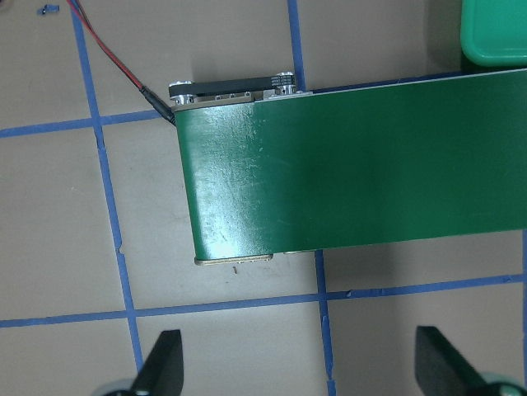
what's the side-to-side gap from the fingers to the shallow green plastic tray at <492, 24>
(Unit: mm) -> right 225 mm
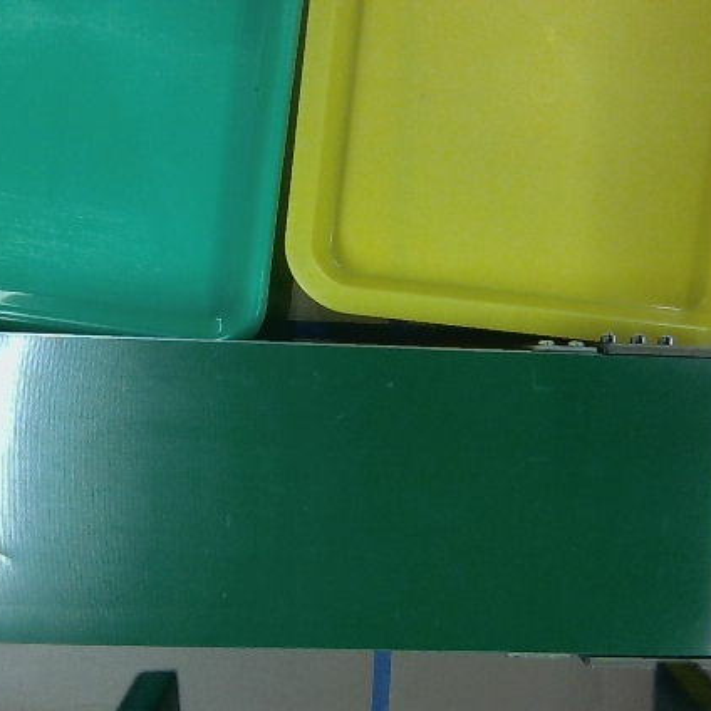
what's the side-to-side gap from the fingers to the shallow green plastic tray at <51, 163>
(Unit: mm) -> left 178 mm
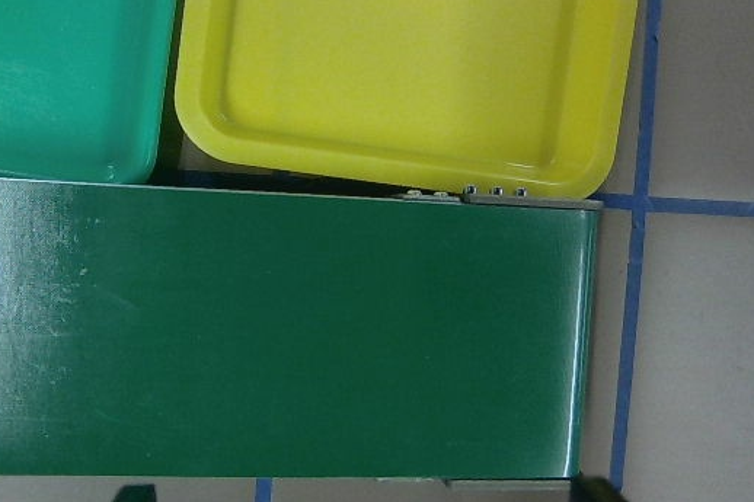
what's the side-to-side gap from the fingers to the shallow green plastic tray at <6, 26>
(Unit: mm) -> left 187 mm
